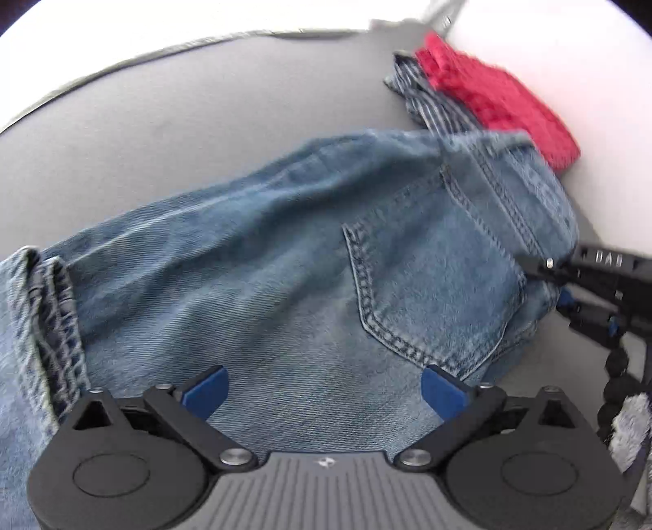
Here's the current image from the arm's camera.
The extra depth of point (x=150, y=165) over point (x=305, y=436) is 9 cm.
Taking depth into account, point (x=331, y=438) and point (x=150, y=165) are 30 cm apart.
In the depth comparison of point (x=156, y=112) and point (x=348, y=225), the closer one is point (x=348, y=225).
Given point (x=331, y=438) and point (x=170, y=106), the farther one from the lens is point (x=170, y=106).
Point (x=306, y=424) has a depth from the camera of 17 cm.
